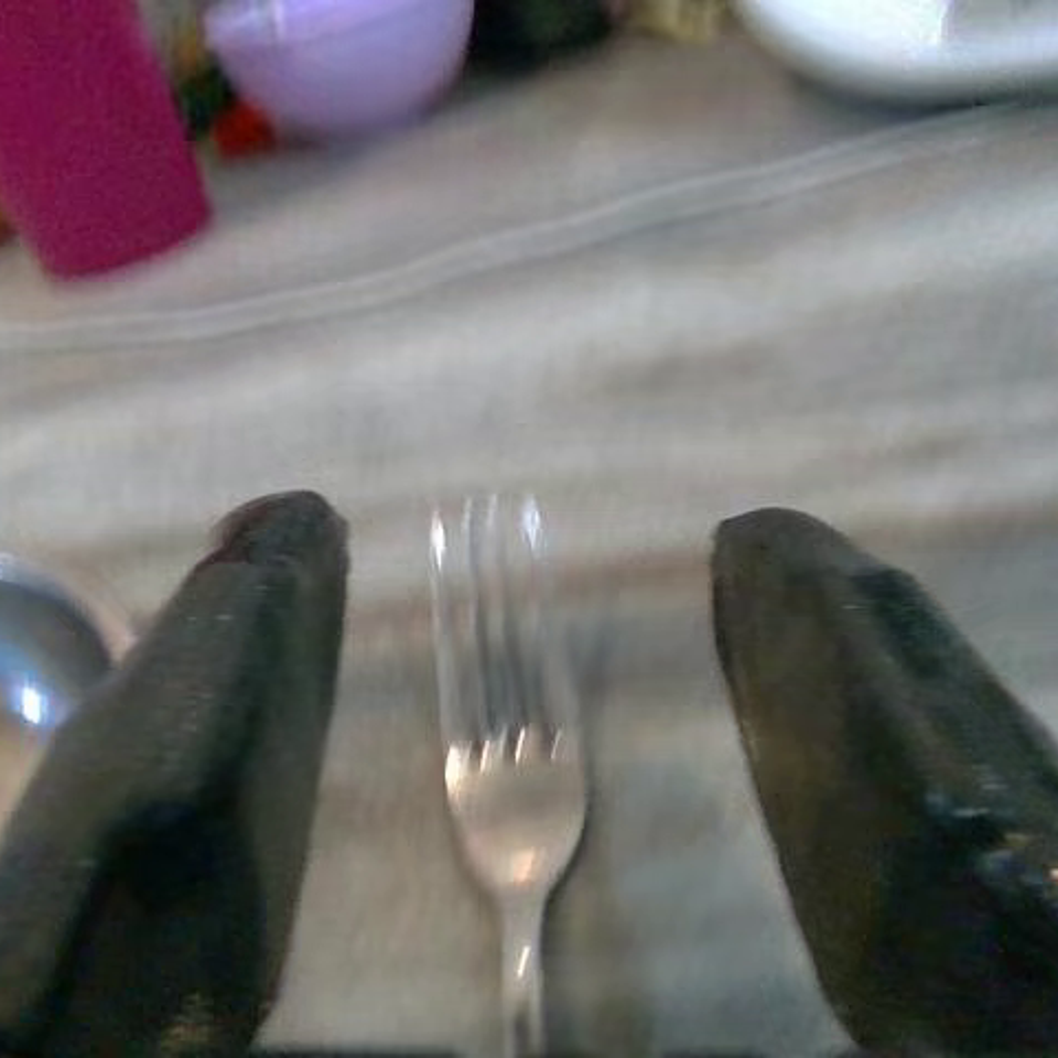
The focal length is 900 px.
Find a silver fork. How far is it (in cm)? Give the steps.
Location: (514, 781)
Edge pixels: (445, 782), (583, 768)
Size in pixels = √((583 − 445)² + (782 − 768)²) = 139 px
True size ≈ 2.3 cm
Distance = focal length × true size ÷ size in pixels = 900 × 2.3 ÷ 139 = 14.9 cm
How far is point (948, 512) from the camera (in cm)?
17.5
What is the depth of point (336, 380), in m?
0.274
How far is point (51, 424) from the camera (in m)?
0.295
